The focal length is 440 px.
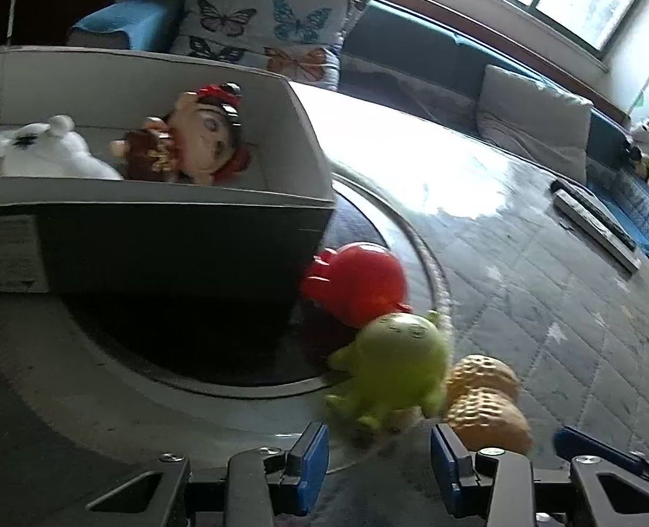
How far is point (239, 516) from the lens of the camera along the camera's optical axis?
2.79 inches

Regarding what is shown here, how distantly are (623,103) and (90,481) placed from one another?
3.021m

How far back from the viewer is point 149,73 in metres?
0.310

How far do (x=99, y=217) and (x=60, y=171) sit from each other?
3.08 inches

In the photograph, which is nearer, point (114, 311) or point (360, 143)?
point (114, 311)

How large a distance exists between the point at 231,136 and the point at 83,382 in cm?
18.5

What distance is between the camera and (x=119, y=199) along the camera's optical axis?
0.170m

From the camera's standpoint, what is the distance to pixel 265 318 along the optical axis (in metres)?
0.245

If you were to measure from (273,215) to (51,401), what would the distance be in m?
0.134

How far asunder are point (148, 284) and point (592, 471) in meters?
0.207

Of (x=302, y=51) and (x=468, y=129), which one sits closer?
(x=302, y=51)

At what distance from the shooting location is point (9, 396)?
0.155m

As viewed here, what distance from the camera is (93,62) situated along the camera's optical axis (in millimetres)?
287

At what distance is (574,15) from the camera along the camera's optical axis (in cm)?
222.5

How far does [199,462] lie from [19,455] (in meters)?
0.082

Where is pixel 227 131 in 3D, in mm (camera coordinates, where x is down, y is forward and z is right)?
(-91, 287, -67)

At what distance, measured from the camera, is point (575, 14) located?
7.290 feet

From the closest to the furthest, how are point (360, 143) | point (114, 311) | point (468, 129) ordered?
point (114, 311) < point (360, 143) < point (468, 129)

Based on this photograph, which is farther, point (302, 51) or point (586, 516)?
point (302, 51)

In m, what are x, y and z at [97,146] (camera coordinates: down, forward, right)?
(-0.097, 0.306, -0.179)

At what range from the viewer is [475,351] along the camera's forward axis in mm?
272

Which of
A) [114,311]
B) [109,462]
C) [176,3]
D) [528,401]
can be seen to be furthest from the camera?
[176,3]

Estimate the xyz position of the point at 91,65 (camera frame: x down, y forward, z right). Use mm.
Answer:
(-161, 288, -186)
